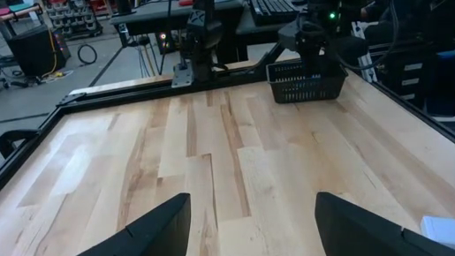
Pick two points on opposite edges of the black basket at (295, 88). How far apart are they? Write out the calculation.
Physical size ≈ 15.1 cm
Edge pixels: (268, 82), (347, 76)
Apparent size = √((347 − 268)² + (82 − 76)²) = 79 px
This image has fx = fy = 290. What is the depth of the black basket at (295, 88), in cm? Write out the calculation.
Depth = focal length × physical size / apparent size = 290 × 15.1 / 79 = 55.4 cm
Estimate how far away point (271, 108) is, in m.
0.589
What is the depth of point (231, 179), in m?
0.419
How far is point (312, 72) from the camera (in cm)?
56.5
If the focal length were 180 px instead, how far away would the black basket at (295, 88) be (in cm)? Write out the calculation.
Depth = focal length × physical size / apparent size = 180 × 15.1 / 79 = 34.4 cm
